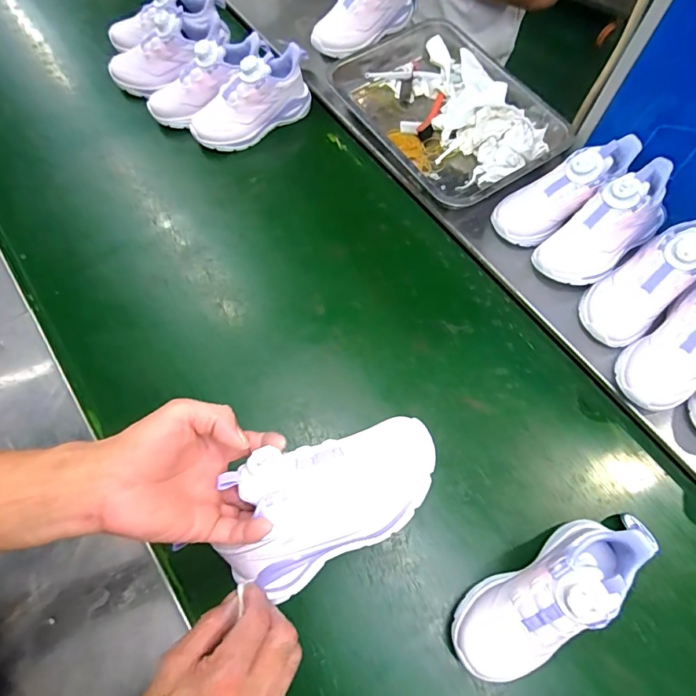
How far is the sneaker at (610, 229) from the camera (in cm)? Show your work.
Edge pixels: (544, 276), (671, 161)
True size across the line of sight ≈ 22.8 cm
Size in pixels = √((671 − 544)² + (276 − 161)²) = 171 px
Focal length ≈ 450 px
Depth = focal length × true size / size in pixels = 450 × 22.8 / 171 = 60.0 cm
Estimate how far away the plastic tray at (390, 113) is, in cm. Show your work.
Edge pixels: (370, 47), (522, 177)
True size across the line of sight ≈ 32.9 cm
Size in pixels = √((522 − 370)² + (177 − 47)²) = 200 px
Depth = focal length × true size / size in pixels = 450 × 32.9 / 200 = 74.0 cm
